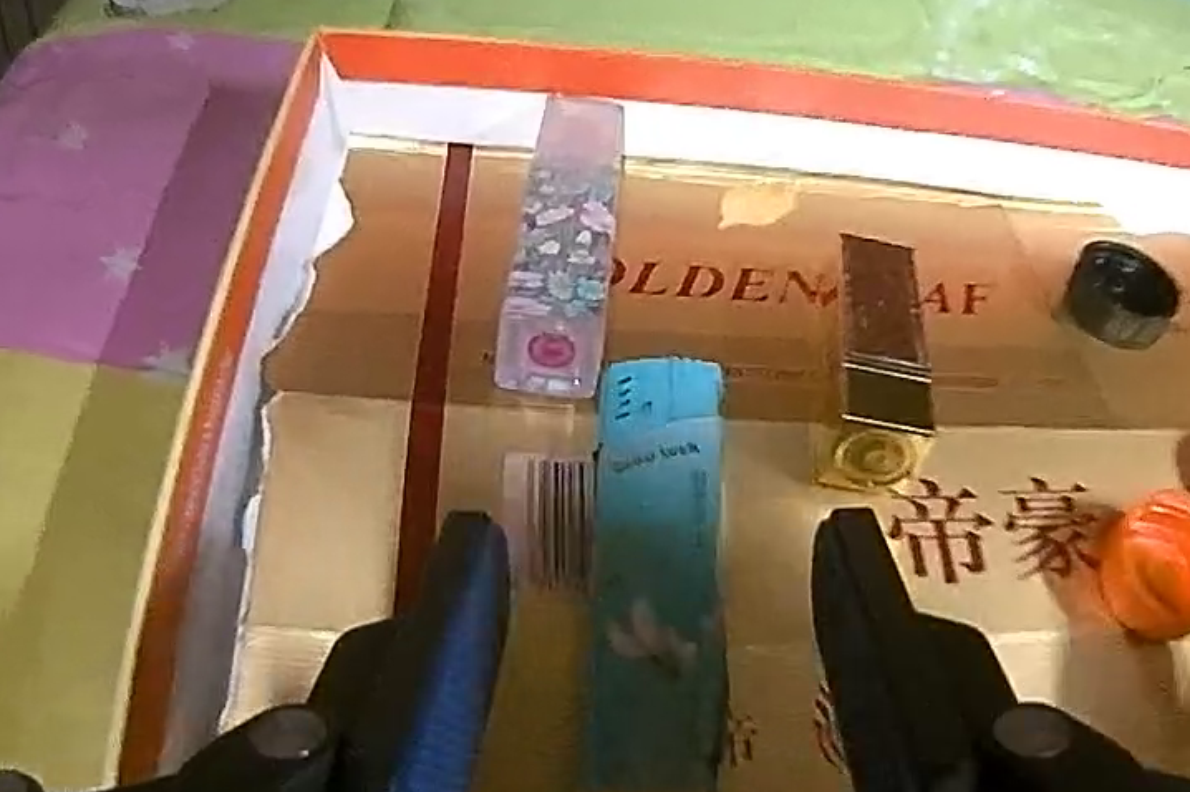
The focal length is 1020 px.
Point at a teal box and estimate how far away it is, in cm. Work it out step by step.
Pixel: (657, 577)
Endpoints: (587, 577), (722, 584)
Size in the image = sqrt((722 - 587)^2 + (584 - 577)^2) = 135 px
Actual size: about 2.2 cm
Distance = focal length * actual size / size in the image = 1020 * 2.2 / 135 = 16.6 cm
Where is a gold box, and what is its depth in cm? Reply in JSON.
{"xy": [880, 362], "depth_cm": 19.2}
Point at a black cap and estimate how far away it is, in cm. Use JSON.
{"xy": [1119, 290], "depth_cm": 24.0}
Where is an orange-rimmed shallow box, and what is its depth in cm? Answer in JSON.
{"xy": [217, 375], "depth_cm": 16.3}
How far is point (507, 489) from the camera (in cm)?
18.0
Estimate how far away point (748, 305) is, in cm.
22.9
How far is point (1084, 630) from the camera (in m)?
0.18
